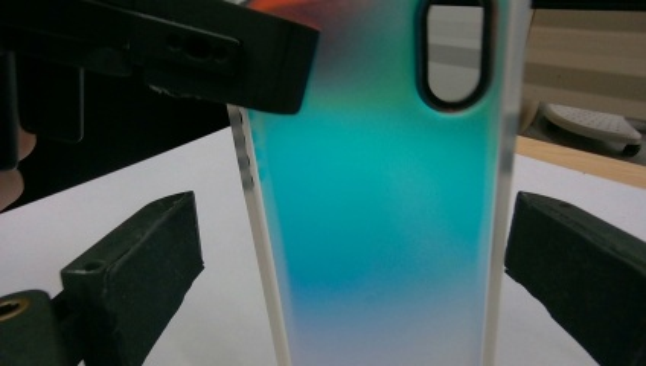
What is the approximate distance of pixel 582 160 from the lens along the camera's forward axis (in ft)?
1.29

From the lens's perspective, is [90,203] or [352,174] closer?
[352,174]

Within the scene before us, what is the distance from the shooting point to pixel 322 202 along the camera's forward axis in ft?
0.35

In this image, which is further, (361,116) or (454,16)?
(454,16)

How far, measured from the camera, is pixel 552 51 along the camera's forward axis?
1.16 m

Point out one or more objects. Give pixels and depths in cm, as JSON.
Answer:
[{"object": "case", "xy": [381, 206], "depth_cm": 10.6}]

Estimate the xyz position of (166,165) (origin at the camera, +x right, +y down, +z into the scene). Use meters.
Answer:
(-0.187, -0.020, 0.398)

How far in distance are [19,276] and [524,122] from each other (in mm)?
1918

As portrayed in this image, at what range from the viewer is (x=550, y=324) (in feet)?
0.67

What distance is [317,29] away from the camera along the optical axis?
89 mm

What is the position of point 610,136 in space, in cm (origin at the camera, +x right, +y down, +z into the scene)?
(128.8, -20.5, 146.8)

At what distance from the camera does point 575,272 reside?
0.07 m

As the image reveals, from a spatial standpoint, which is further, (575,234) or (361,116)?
(361,116)

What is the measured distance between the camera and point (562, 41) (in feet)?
3.70

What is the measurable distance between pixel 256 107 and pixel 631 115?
1465 mm

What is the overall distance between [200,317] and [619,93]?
142.6 centimetres

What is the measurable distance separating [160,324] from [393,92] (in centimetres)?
8.2

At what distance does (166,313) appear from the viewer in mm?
76
